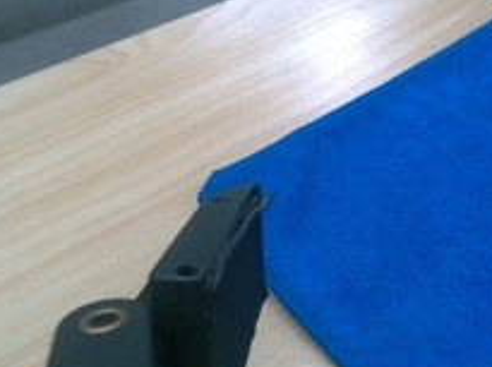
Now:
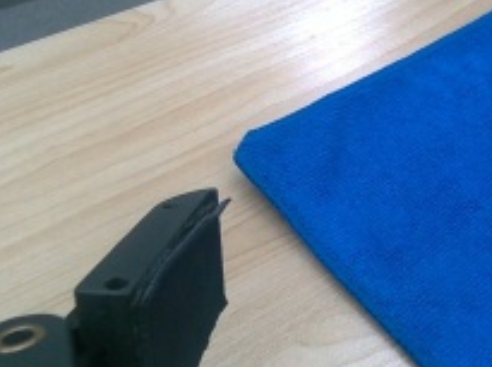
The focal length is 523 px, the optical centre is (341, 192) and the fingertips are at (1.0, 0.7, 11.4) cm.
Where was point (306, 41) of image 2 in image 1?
[280, 73]
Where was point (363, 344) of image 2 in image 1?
out of view
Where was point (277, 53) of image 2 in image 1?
[250, 87]
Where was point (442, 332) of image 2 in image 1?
out of view
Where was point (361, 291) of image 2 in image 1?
[327, 339]
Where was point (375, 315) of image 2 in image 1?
[341, 364]
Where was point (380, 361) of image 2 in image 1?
out of view
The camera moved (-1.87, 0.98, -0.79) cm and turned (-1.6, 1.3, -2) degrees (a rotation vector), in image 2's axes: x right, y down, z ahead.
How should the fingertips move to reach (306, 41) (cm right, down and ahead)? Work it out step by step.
Match in image 1: (280, 73)
Lens distortion: small
Without the rotation = (280, 73) rotated by (1.6, -1.3, 2) degrees = (272, 55)
Disparity in x = 272 - 306 = -34 px
Pixels from centre = 272 - 341 = -69 px
Depth = (focal length · move right - pixels from centre · move ahead) / disparity = (523 · (-1.87) - (-69) · (-0.79)) / (-34) = (-978.01 - 54.51) / (-34) = -1032.52 / (-34) = 30.4 cm
Right of the camera = (x - centre x) · depth / focal length = (306 - 341) · 30.4 / 523 = -2.0 cm
Down from the camera = (y - centre y) · depth / focal length = (41 - 192) · 30.4 / 523 = -8.8 cm
Offset = (right, down, depth) - fingertips = (-2.0, -8.8, 30.4) - (1.0, 0.7, 11.4) = (-3.0, -9.5, 19.0) cm
Between the fingers? no
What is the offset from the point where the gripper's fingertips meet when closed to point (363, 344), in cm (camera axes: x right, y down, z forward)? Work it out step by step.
Match in image 1: out of view, so can't triangulate
Depth ≈ 19.0 cm
Right of the camera = (x - centre x) · depth / focal length = (363 - 341) · 19.0 / 523 = 0.8 cm
Down from the camera = (y - centre y) · depth / focal length = (344 - 192) · 19.0 / 523 = 5.5 cm
Offset = (right, down, depth) - fingertips = (0.8, 5.5, 19.0) - (1.0, 0.7, 11.4) = (-0.2, 4.8, 7.6) cm
Between the fingers? no
